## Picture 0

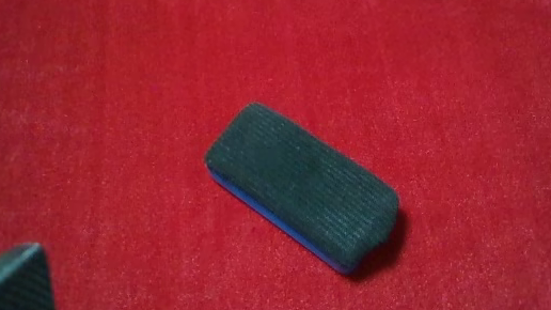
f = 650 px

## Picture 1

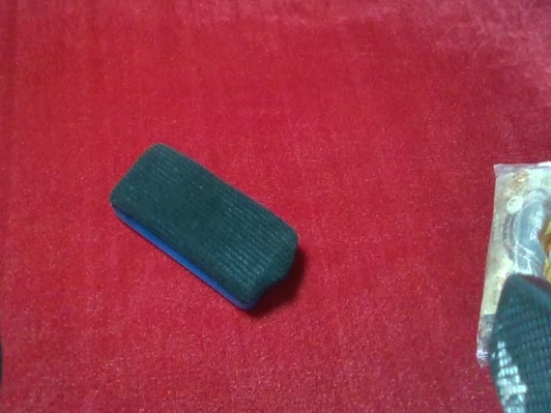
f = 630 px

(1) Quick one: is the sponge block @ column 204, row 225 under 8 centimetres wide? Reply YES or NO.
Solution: YES
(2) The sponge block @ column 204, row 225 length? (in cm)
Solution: approx. 12 centimetres
